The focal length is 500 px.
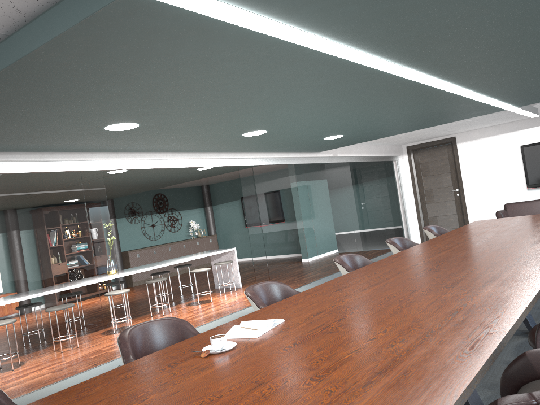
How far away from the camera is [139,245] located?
1222 cm

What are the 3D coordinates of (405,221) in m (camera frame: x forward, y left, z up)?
(10.55, -2.87, -0.39)

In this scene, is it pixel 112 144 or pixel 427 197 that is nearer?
pixel 112 144

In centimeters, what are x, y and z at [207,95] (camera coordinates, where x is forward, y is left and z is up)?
(321, 40, 68)

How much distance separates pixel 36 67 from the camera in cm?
224

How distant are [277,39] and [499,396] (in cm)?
231

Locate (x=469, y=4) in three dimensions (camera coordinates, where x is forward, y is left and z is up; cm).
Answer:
(227, -90, 90)

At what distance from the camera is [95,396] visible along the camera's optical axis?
173 cm

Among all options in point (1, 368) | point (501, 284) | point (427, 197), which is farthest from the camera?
point (427, 197)

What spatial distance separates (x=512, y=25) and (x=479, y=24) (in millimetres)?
249

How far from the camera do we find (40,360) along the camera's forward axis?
13.6 feet

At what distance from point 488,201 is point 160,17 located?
9.15m

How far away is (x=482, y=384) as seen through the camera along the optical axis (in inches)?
119

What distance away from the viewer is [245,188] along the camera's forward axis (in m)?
6.54

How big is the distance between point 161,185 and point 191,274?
3288mm

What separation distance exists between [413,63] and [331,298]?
158 cm

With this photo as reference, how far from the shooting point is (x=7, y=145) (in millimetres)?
3784

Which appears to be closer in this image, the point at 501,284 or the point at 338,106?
the point at 501,284

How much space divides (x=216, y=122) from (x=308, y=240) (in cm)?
372

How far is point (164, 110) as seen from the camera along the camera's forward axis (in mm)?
3448

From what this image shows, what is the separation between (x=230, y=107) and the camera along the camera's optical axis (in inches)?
144

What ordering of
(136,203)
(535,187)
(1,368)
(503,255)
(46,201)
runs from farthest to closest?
(136,203) → (535,187) → (46,201) → (1,368) → (503,255)
